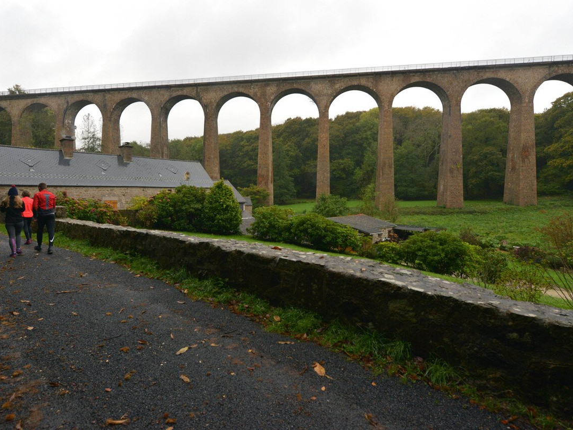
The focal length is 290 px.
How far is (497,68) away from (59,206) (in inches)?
1422

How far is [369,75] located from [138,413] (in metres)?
33.4

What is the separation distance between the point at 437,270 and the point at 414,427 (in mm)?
14191

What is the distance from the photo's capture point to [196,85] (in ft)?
109

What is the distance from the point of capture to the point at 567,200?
30158mm

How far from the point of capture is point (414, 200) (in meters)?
42.7

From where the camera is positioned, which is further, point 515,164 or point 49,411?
point 515,164

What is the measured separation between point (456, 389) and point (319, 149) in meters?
30.6

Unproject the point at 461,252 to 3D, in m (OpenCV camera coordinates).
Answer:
(8.46, 1.81, 14.06)

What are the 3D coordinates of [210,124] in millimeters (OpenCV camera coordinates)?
(-8609, -10328, 33084)

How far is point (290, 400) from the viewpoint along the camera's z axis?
6.57ft

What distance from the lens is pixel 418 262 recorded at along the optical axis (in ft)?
46.7

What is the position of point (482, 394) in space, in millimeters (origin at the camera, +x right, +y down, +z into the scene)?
(1394, 1275, 2066)

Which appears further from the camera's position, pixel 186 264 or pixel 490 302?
pixel 186 264

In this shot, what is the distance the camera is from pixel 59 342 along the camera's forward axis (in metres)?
2.61

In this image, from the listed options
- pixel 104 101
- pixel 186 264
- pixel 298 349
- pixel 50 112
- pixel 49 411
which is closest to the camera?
pixel 49 411

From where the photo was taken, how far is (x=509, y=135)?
1166 inches

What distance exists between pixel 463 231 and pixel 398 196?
22.2 metres

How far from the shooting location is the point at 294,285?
10.9 ft

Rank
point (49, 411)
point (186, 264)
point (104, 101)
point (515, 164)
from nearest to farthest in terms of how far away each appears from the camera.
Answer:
point (49, 411), point (186, 264), point (515, 164), point (104, 101)

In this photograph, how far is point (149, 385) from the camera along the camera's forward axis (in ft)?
6.85

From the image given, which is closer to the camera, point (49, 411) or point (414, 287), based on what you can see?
point (49, 411)

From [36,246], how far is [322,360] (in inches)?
285
